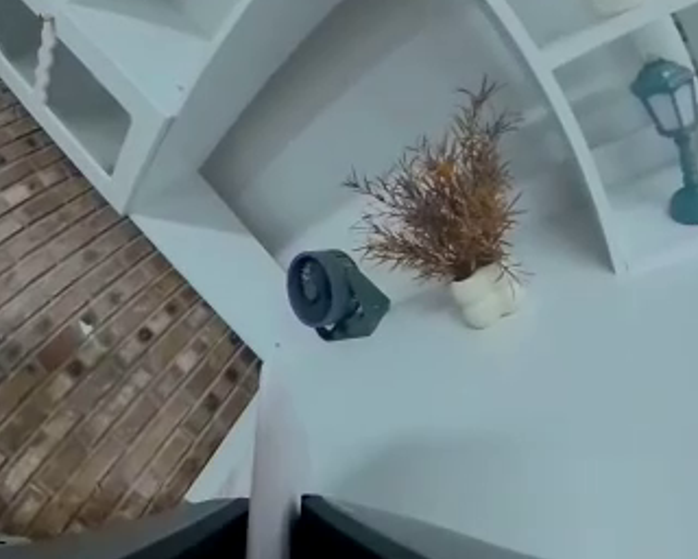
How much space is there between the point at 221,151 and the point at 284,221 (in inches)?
9.96

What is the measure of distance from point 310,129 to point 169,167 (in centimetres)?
32.0

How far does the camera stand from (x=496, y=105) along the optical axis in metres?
0.593

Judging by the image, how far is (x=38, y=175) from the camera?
2.004 ft

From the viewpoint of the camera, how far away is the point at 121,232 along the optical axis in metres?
0.741

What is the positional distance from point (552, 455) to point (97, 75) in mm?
808

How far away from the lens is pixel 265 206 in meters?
0.885

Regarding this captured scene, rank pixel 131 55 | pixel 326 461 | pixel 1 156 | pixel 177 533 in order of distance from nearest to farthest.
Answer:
1. pixel 177 533
2. pixel 326 461
3. pixel 131 55
4. pixel 1 156

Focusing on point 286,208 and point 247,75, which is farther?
point 286,208

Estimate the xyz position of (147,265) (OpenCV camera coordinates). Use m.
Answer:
(-0.519, -0.054, 0.766)

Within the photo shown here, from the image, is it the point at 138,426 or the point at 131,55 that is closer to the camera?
the point at 131,55

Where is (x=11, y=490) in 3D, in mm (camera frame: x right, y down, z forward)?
(-628, 374, 337)

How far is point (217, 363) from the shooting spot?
81.1 cm

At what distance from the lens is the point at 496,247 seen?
1.320ft

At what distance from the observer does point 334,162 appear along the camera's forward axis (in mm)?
762

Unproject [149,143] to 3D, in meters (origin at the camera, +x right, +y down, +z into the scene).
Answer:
(-0.326, -0.248, 0.495)

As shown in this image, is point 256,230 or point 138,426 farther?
point 256,230

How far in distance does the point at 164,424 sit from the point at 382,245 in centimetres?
62.9

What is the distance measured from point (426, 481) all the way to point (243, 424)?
475 millimetres

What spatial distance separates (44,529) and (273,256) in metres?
0.893

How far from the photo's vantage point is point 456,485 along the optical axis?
0.279m

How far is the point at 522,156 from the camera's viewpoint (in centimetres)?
61.5

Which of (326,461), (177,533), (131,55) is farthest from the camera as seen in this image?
(131,55)
